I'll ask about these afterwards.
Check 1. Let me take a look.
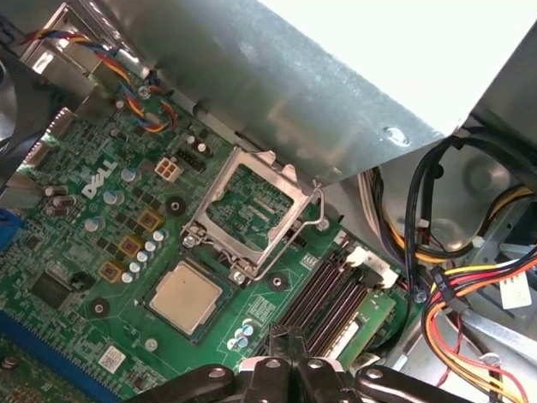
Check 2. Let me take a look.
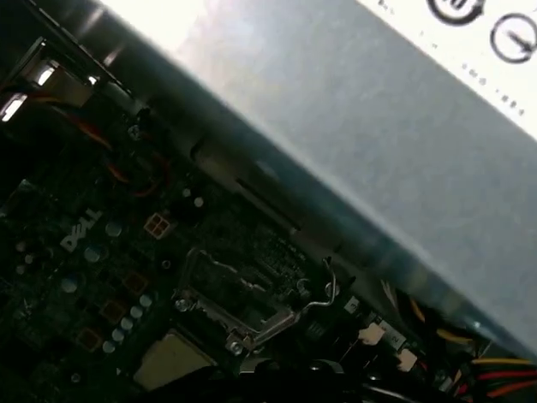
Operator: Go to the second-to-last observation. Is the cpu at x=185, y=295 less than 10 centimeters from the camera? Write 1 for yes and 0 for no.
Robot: 0
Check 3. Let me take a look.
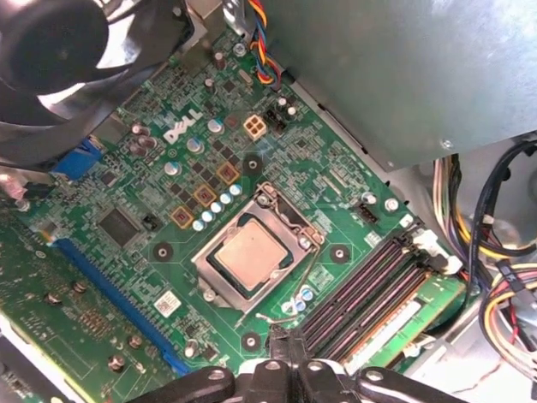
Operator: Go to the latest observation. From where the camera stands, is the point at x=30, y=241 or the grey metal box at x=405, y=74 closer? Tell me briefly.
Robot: The grey metal box at x=405, y=74, it seems.
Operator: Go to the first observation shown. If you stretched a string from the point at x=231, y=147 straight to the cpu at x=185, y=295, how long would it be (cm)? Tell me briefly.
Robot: ~9.1 centimeters
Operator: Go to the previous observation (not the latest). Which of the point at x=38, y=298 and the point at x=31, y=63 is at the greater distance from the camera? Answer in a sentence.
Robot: It's the point at x=38, y=298.
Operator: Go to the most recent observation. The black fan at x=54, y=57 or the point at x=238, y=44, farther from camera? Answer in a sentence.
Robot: The point at x=238, y=44, it's more distant.
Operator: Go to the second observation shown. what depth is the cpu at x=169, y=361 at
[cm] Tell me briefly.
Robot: Approximately 16.8 centimeters.
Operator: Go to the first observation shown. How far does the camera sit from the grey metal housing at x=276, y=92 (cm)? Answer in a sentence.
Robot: It's roughly 10.1 centimeters from the lens.
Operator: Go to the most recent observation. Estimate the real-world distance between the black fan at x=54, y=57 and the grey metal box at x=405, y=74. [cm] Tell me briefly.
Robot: About 12.1 centimeters apart.
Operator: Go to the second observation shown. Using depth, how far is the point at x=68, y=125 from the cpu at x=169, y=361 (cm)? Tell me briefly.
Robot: Just about 12.4 centimeters.
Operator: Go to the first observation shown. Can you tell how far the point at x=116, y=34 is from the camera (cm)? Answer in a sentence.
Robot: That's 18.6 centimeters.
